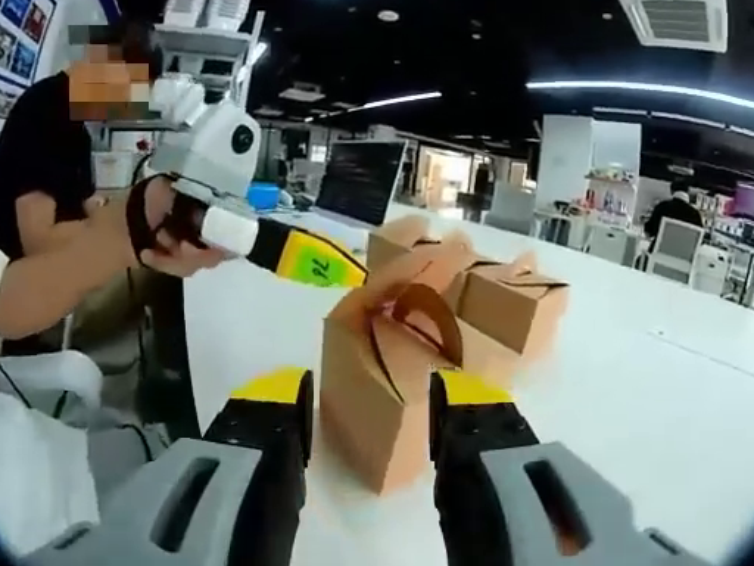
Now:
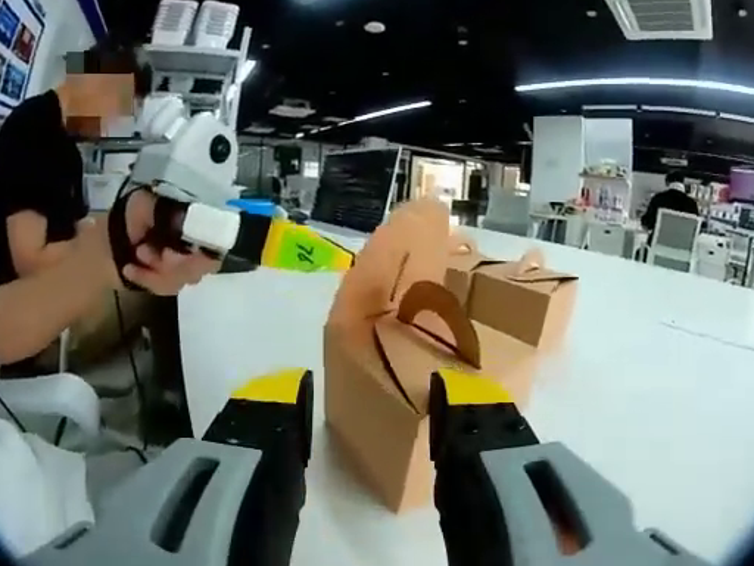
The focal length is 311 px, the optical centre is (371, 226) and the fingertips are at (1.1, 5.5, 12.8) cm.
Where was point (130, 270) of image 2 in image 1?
[148, 255]
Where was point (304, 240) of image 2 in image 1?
[319, 255]
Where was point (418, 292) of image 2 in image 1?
[413, 294]
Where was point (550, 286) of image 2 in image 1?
[539, 292]
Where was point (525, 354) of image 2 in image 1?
[507, 358]
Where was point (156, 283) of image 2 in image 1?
[172, 267]
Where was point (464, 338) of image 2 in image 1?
[451, 339]
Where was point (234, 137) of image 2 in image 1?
[256, 127]
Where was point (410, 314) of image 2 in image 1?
[404, 313]
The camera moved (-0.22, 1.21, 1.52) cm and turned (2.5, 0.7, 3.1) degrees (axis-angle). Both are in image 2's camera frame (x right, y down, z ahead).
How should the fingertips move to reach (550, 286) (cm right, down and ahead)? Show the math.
In image 1: (539, 292)
Lens distortion: too large to triangulate
Depth by eye: about 27.2 cm
Right of the camera: about 18.0 cm
Down from the camera: about 6.0 cm
Offset = (right, down, depth) - fingertips = (18.0, 6.0, 27.2) - (1.1, 5.5, 12.8) = (16.9, 0.5, 14.4) cm
Between the fingers? no
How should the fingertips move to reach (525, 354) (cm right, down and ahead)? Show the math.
In image 1: (507, 358)
Lens distortion: too large to triangulate
Depth by eye: about 14.4 cm
Right of the camera: about 8.4 cm
Down from the camera: about 6.9 cm
Offset = (right, down, depth) - fingertips = (8.4, 6.9, 14.4) - (1.1, 5.5, 12.8) = (7.3, 1.4, 1.6) cm
Between the fingers? no
